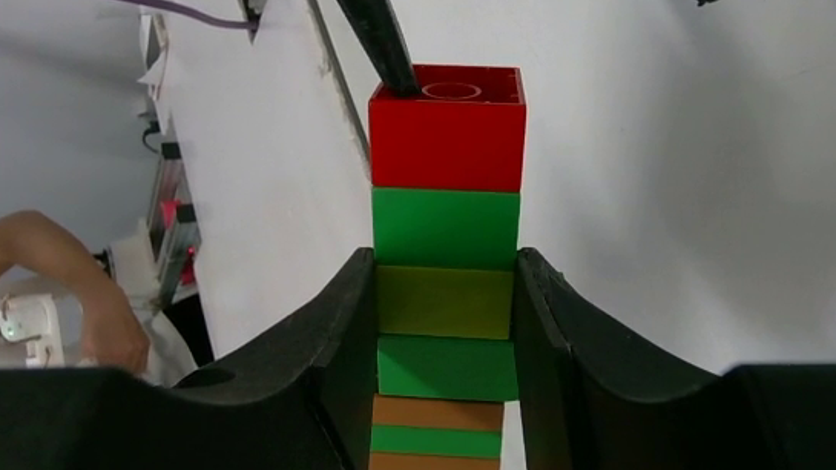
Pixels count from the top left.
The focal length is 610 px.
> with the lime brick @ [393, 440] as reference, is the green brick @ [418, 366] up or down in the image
up
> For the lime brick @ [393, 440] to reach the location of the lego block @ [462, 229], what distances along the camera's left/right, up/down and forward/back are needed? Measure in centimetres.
1.7 cm right; 5.6 cm up; 2.4 cm back
